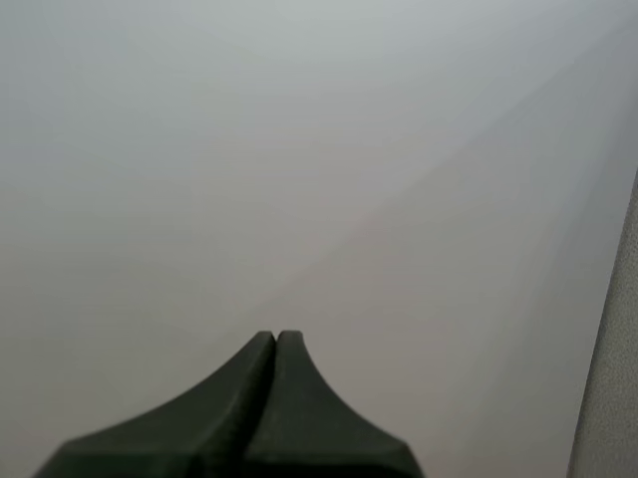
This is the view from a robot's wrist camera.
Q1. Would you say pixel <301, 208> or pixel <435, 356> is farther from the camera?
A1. pixel <435, 356>

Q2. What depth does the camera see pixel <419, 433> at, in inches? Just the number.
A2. 17.1

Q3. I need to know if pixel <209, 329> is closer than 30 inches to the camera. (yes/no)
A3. Yes

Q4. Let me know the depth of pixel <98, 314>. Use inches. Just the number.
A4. 12.7

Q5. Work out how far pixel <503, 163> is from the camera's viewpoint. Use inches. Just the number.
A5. 14.1

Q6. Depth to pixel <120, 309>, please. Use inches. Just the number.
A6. 12.8

